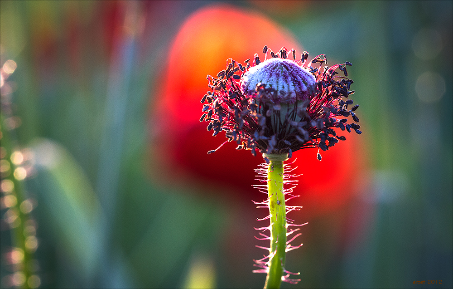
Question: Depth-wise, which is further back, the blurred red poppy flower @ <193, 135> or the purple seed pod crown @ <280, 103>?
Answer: the blurred red poppy flower

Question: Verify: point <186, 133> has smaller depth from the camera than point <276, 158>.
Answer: no

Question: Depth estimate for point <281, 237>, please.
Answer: 8.0 centimetres

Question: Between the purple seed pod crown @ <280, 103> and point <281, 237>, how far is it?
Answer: 2.1 centimetres

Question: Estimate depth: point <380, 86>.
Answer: 16.5 centimetres

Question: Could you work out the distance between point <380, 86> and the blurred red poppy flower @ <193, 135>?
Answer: 6.1 centimetres

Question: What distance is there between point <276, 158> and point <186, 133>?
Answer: 8.3 centimetres

